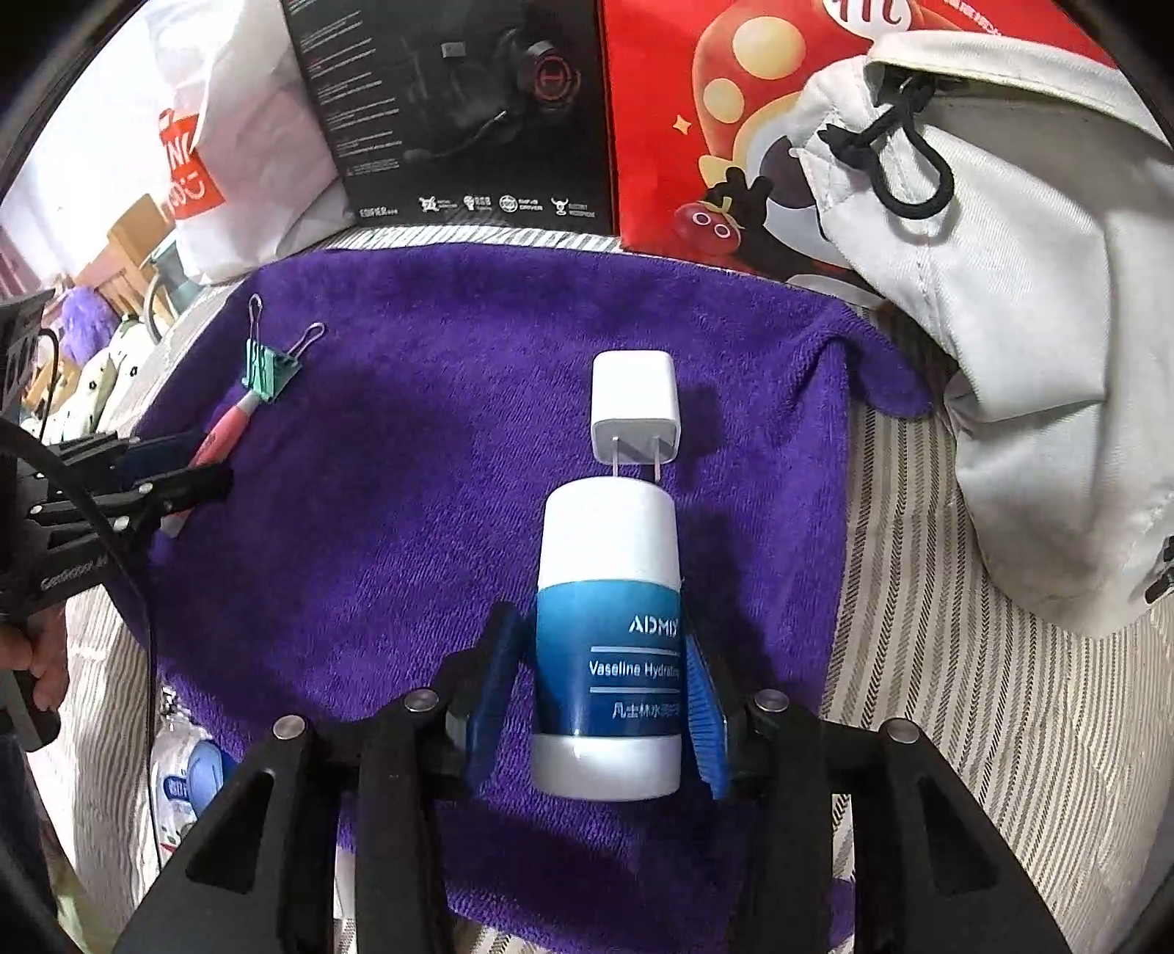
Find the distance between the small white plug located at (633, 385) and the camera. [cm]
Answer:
The depth is 13.5 centimetres.
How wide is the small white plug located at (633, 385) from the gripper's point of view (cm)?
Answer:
2.6 centimetres or so.
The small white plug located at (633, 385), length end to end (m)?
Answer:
around 0.037 metres
